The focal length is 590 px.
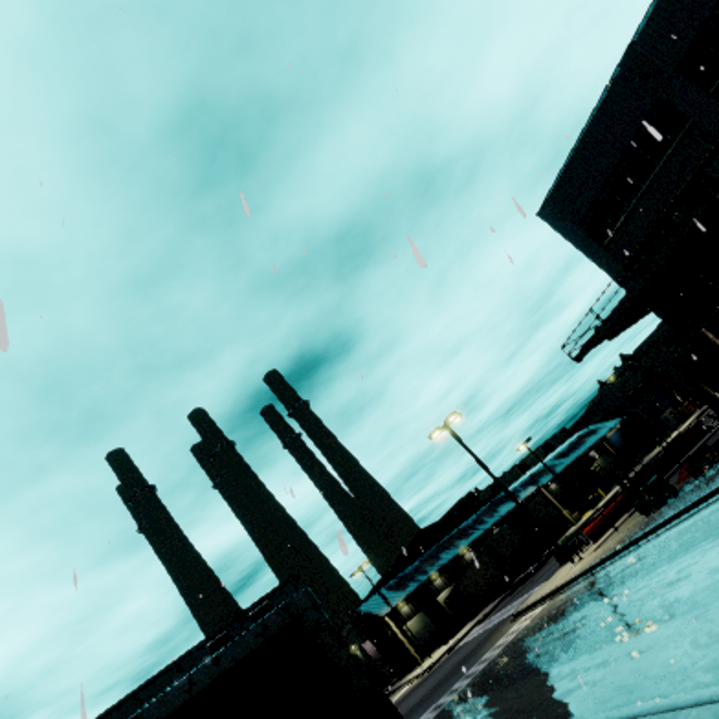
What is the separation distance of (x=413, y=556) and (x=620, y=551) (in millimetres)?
42815

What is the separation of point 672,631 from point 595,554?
56.9 feet

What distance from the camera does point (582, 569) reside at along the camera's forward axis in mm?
25753

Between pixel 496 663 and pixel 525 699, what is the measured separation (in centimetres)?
938

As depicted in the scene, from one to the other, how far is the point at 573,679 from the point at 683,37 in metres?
25.0

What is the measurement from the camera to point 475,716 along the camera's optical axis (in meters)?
17.1

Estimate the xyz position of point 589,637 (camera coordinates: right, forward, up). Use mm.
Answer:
(6190, 15152, -7552)

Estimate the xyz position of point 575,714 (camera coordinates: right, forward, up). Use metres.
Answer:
(4.16, 10.72, -6.90)

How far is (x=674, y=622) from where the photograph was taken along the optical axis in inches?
439

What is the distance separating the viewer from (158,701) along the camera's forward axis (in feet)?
9.78

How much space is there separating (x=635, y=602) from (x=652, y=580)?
44.6 inches

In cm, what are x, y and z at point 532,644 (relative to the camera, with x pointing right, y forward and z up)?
(628, 2041, -1046)

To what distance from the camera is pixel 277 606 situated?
344cm

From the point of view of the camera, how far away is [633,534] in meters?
23.3

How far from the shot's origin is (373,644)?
5792cm

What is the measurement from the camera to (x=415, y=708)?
1163 inches

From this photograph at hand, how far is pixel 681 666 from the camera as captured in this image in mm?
9024
